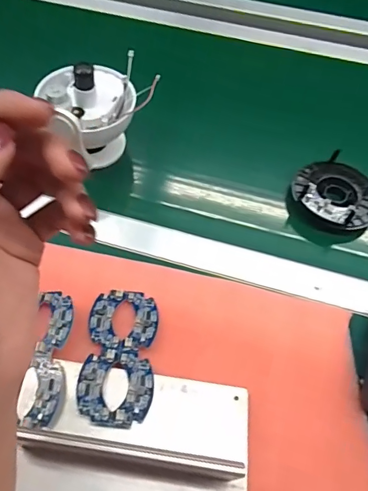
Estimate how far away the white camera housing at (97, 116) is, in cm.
51.3
